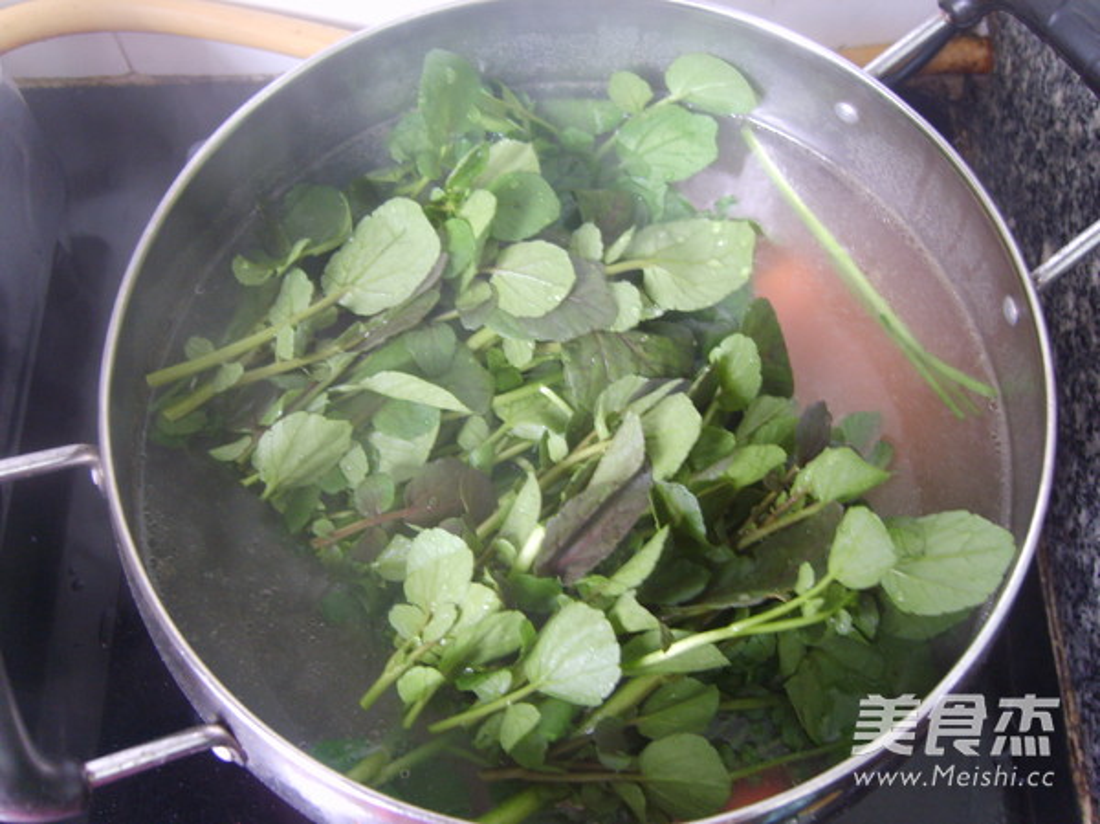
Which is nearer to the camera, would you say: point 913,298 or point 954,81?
Point 913,298.
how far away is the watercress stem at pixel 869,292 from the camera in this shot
Roughly 0.479 m.
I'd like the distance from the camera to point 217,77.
Roughly 0.554 m.
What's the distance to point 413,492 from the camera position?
Roughly 0.425 m.
